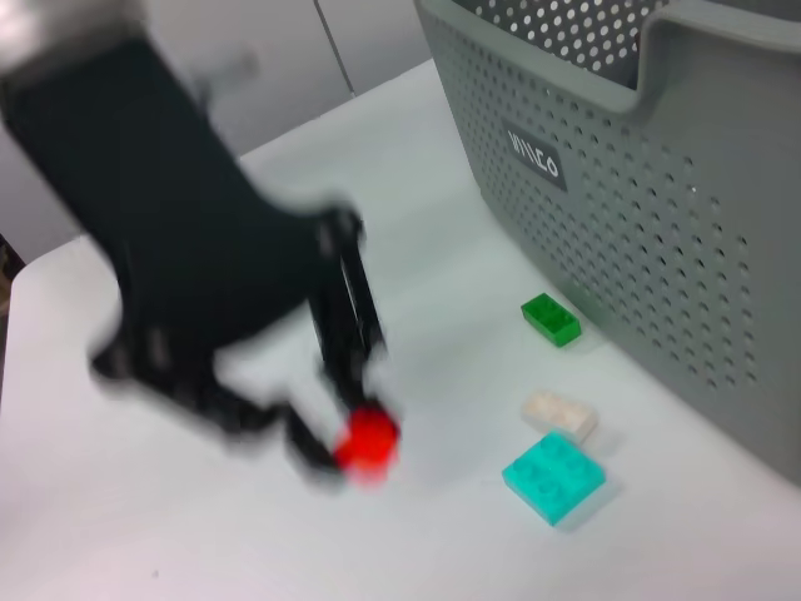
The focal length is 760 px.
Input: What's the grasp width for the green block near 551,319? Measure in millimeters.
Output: Something like 18mm.
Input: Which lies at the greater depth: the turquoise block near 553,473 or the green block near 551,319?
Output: The more distant is the green block.
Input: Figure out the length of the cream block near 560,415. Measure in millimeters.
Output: around 36mm
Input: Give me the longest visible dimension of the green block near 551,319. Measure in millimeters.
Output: 33mm or so.
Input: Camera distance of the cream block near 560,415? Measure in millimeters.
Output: 349mm or so.
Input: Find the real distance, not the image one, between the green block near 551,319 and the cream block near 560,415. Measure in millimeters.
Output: Looks like 57mm.
